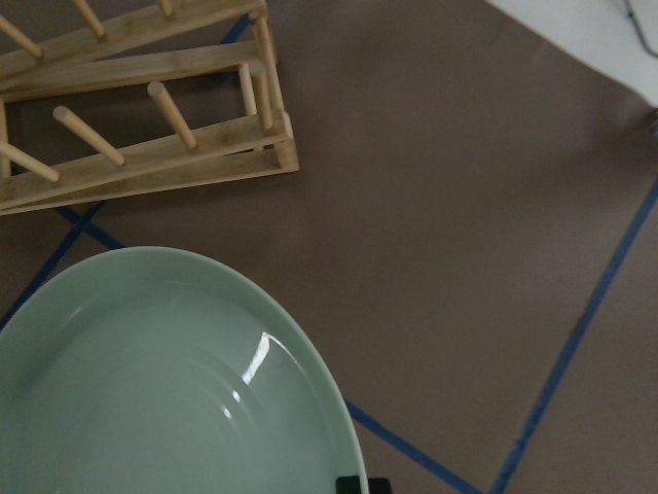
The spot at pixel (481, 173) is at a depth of 42.8 cm.
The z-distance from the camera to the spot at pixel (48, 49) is 37.3 cm.
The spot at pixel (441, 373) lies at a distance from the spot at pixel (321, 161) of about 20.9 cm.
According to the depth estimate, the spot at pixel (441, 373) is 40.0 cm from the camera.
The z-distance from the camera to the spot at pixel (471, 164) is 42.9 cm.
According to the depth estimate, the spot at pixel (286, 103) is 43.1 cm from the camera.
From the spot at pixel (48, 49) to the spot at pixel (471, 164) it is 36.1 cm.
